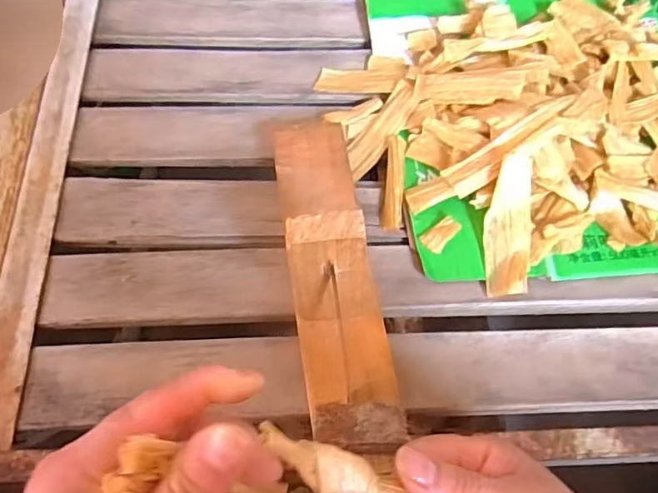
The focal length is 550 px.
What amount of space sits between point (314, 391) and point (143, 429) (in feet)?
0.537

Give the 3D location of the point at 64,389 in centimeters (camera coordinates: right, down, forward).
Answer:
(-18.0, 9.8, 37.1)

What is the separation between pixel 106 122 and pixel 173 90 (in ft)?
0.215

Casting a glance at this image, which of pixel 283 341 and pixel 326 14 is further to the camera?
pixel 326 14

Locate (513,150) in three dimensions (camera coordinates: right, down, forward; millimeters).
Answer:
(141, -72, 424)

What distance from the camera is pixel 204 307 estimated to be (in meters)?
0.405

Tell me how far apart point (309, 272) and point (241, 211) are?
0.475 feet

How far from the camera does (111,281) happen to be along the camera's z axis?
0.411 metres

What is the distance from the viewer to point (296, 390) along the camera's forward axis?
1.212 feet

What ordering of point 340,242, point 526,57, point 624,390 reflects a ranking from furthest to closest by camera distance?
1. point 526,57
2. point 624,390
3. point 340,242

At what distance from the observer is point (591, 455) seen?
0.361m

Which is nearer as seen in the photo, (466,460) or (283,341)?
(466,460)

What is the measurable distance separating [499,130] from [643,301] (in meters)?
0.174

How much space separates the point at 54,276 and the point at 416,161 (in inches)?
11.68

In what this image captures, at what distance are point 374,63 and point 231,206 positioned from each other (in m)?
0.200

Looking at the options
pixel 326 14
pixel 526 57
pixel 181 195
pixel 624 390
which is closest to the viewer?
pixel 624 390

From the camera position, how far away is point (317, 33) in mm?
553

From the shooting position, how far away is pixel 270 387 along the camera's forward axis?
1.207 ft

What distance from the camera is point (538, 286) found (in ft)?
1.366

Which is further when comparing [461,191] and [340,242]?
[461,191]

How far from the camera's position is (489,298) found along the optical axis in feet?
1.328

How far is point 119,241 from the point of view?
43.1 centimetres

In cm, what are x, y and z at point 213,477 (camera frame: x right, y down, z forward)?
(-4.1, 8.2, 18.9)
